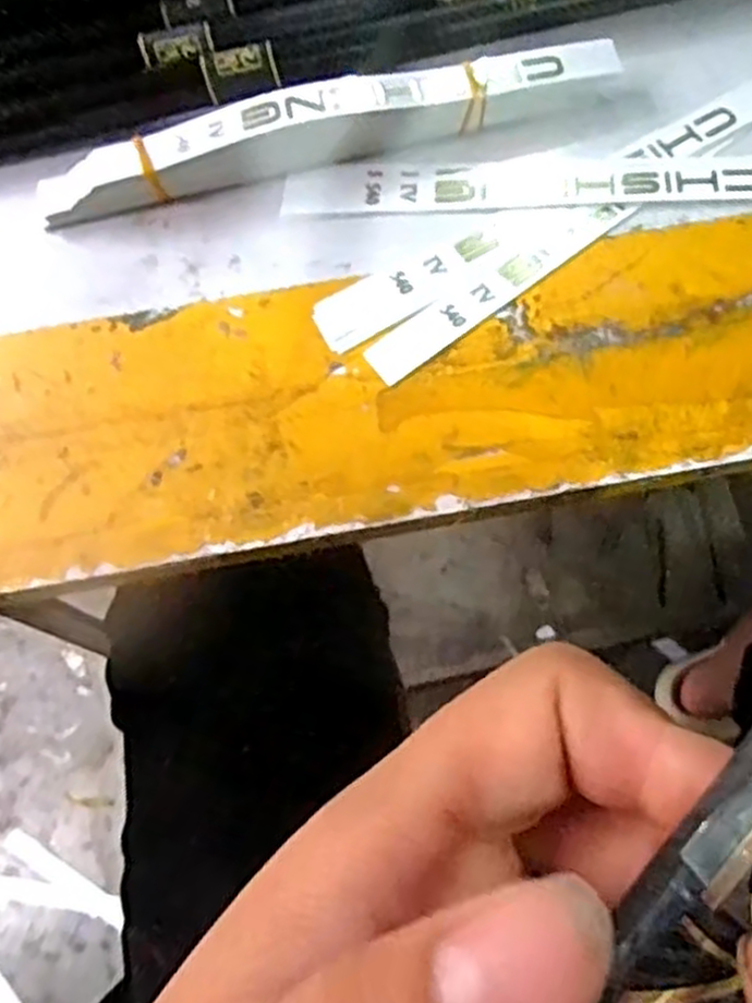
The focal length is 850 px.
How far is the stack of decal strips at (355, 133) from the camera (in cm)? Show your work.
Edges: (36, 189), (618, 54)
Physical size ~ 25.6 cm
Size in the image = sqrt((618 - 36)**2 + (189 - 54)**2) = 597 px
Distance = focal length * physical size / size in the image = 850 * 25.6 / 597 = 36.4 cm
